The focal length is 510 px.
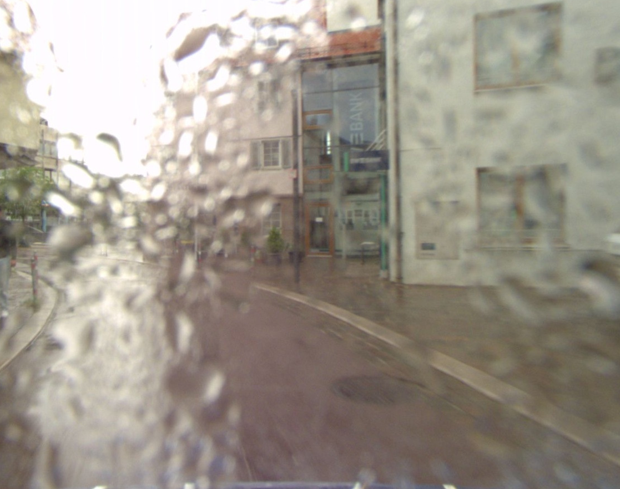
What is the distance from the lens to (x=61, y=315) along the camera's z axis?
882cm

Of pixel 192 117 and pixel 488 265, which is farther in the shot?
pixel 192 117

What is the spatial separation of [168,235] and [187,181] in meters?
2.58

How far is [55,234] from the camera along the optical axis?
47346 millimetres

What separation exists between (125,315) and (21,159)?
5.63 m

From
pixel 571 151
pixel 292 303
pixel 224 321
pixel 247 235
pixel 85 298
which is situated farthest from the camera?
pixel 247 235

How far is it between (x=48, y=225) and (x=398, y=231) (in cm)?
5290

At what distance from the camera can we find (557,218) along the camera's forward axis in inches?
466

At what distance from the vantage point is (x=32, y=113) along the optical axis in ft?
37.3

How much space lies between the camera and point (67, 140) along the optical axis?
2399 inches

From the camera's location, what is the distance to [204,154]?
70.7 ft

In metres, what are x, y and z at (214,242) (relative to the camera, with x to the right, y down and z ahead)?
(-4.05, -0.09, 20.21)

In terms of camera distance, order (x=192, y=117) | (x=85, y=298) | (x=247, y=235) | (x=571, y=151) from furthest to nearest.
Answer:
(x=192, y=117) → (x=247, y=235) → (x=571, y=151) → (x=85, y=298)

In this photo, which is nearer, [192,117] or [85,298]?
[85,298]

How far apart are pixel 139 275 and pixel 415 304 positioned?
8.25m

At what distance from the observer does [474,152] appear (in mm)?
11702

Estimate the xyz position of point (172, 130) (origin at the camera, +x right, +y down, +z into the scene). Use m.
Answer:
(-6.25, -5.11, 21.57)

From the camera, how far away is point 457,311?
11819 mm

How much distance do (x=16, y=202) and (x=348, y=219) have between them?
2401 cm

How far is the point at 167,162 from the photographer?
71.2 feet

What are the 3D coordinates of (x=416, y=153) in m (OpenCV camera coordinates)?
(2.11, -2.01, 11.84)

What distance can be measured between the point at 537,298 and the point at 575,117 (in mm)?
3661

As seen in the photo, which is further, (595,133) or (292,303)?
(595,133)
